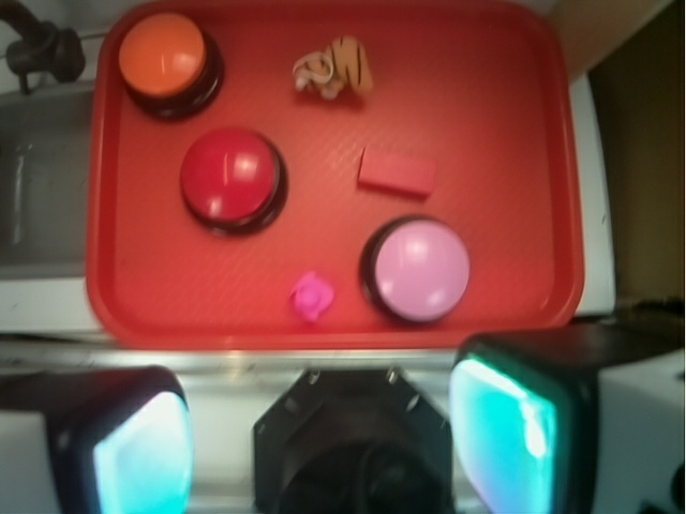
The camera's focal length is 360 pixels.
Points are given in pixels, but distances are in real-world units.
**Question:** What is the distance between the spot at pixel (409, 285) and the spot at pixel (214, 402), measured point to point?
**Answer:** 177 millimeters

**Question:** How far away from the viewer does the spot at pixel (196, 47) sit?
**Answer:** 264 millimeters

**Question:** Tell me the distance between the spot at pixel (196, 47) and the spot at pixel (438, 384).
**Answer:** 326 millimeters

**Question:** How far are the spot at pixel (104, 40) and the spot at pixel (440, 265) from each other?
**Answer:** 338 millimeters

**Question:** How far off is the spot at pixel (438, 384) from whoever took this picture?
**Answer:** 278 millimeters

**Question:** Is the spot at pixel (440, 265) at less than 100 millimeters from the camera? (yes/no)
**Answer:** no

